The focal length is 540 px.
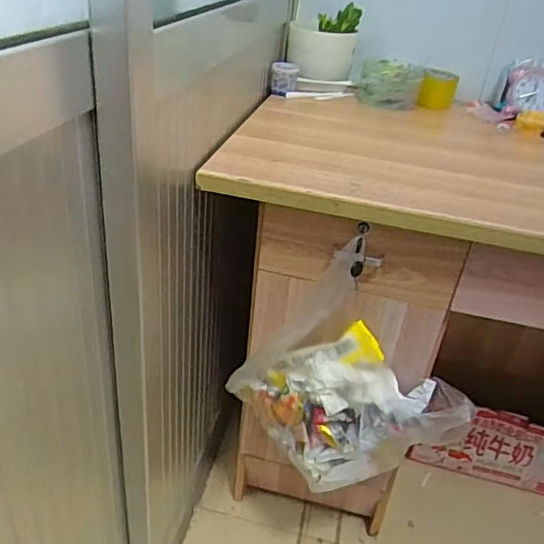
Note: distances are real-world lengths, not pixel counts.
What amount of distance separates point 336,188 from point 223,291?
0.41m

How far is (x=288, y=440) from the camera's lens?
837mm

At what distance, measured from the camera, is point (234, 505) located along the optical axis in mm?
1116

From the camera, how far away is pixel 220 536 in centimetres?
105.4

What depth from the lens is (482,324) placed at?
118.1cm

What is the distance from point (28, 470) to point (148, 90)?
1.210ft

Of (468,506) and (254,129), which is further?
(468,506)

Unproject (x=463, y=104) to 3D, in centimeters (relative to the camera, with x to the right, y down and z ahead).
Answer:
(38.4, -33.7, 109.1)

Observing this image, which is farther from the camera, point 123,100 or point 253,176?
point 253,176

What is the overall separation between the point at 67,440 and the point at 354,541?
73.2 centimetres

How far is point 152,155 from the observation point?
55.2 centimetres

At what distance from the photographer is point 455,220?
64.0cm

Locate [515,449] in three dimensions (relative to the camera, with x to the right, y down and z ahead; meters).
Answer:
(0.517, 0.377, 1.152)

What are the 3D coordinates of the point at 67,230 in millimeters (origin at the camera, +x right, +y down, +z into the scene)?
(-183, -37, 486)

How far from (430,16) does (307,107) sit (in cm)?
40.4

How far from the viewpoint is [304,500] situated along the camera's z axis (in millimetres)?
1127

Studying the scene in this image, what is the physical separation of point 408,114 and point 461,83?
0.626 ft

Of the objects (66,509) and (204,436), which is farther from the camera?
(204,436)

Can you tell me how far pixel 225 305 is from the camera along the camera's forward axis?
1046 mm

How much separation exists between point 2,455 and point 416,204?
514 millimetres

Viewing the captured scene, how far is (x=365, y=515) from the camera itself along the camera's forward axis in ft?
3.47

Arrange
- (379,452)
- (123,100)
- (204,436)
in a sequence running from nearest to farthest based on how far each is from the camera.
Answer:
(123,100)
(379,452)
(204,436)

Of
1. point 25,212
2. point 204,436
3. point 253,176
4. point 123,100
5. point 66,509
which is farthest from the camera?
point 204,436
